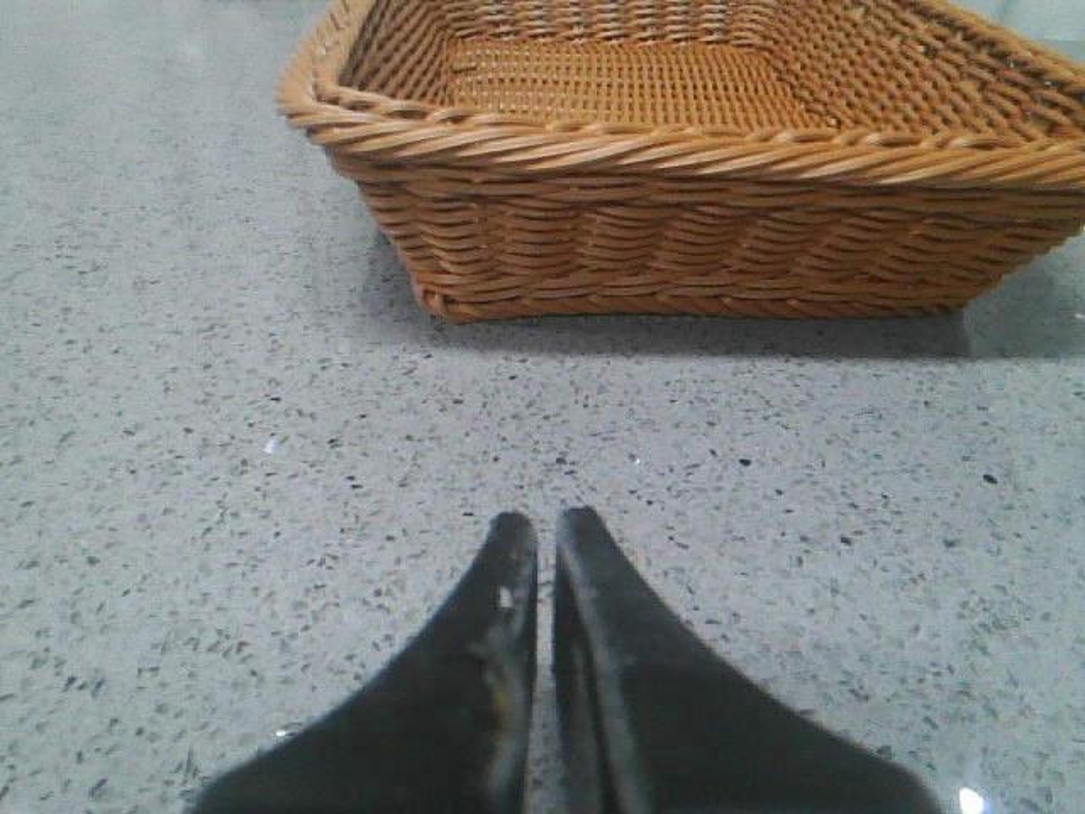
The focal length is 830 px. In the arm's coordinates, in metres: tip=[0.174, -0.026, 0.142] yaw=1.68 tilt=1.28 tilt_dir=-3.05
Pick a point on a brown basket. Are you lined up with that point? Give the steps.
Brown basket: at (712, 189)
Going straight down, the gripper lands at: (517, 756)
Gap right in the picture ~ 0.040 m
Gap up in the picture ~ 0.115 m
Picture right, in the arm's axes = (cos(yaw), sin(yaw)) = (cos(1.68), sin(1.68)) = (-0.109, 0.994)
Picture up, in the arm's axes = (-sin(yaw), cos(yaw)) = (-0.994, -0.109)
Move = gap right * picture right + gap up * picture up = 0.040 * (-0.109, 0.994) + 0.115 * (-0.994, -0.109) = (-0.119, 0.027) m
Target = tip + move = (0.174, -0.026) + (-0.119, 0.027) = (0.055, 0.001) m
Length of the move = sqrt((-0.119)**2 + 0.027**2) = 0.122 m
Lined up (within 0.02 m)? 0.122 >= 0.02, so no
